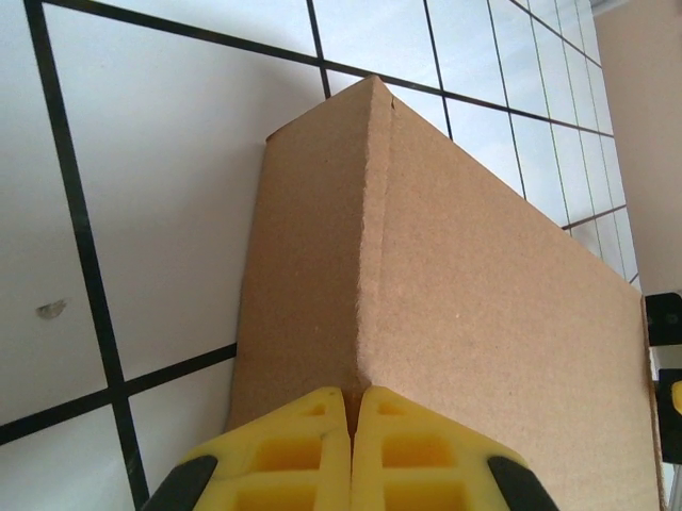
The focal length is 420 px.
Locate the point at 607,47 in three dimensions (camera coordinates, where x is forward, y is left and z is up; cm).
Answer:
(64.4, -41.5, 32.5)

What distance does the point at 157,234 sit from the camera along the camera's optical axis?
0.116m

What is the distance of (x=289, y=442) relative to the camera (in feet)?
0.234

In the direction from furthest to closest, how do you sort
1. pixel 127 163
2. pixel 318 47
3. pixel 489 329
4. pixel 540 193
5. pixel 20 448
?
1. pixel 540 193
2. pixel 318 47
3. pixel 489 329
4. pixel 127 163
5. pixel 20 448

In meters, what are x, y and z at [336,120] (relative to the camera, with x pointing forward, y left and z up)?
(0.116, 0.001, 0.038)

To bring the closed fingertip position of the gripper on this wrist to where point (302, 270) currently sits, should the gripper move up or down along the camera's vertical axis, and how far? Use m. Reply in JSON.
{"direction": "up", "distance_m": 0.031}

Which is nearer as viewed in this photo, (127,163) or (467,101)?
(127,163)

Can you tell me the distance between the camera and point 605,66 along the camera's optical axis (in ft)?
2.124

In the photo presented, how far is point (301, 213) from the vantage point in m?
0.117

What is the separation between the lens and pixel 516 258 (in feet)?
0.506

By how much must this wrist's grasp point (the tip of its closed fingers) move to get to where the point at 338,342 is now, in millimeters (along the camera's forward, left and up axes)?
(3, 2, 15)

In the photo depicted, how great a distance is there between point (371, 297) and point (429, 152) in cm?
5.1

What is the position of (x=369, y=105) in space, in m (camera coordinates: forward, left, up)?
(0.109, -0.008, 0.039)

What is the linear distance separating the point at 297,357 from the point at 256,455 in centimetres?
3.8

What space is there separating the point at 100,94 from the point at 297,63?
0.255 feet

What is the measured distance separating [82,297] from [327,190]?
0.066 m

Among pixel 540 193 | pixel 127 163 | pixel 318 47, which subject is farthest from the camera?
pixel 540 193

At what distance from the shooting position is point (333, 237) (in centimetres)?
10.6

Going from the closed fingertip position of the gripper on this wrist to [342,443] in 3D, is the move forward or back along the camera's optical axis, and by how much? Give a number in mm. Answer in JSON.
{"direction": "back", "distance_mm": 26}

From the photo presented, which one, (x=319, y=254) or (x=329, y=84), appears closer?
(x=319, y=254)

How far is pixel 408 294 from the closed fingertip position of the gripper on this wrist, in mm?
33

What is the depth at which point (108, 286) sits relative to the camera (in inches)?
4.16

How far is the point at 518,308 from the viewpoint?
0.495 ft

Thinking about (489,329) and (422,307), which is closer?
(422,307)

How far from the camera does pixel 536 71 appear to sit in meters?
0.377

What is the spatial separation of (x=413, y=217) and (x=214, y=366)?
7.2 cm

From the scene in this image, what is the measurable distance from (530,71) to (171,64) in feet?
1.116
